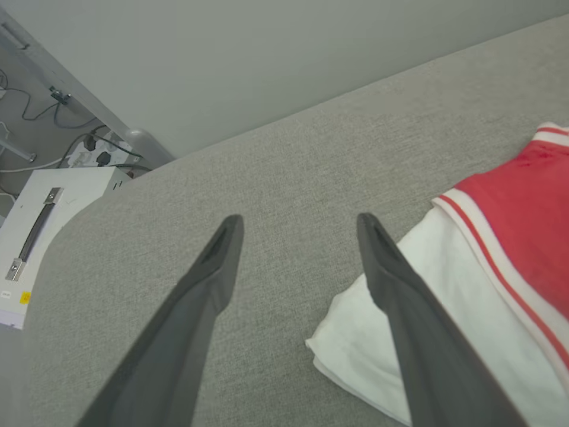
Of the spot at (73, 199) and the spot at (466, 212), which sits deeper in the scene? Reply in plain English.
Measured from the camera, the farther of the spot at (73, 199) and the spot at (466, 212) is the spot at (73, 199).
Of the spot at (552, 107) and the spot at (42, 340), which sits deeper in the scene? Reply in plain English.
Measured from the camera, the farther of the spot at (552, 107) and the spot at (42, 340) is the spot at (42, 340).
Of the spot at (86, 264) and the spot at (291, 222), which sits deeper in the scene? Reply in plain English.
Measured from the camera, the farther of the spot at (86, 264) and the spot at (291, 222) is the spot at (86, 264).
Using depth, how far is the spot at (73, 199) from the spot at (291, 222) (centimeters)? Reply in plain English.
The direct distance between the spot at (73, 199) and the spot at (291, 222) works out to 54.5 centimeters.
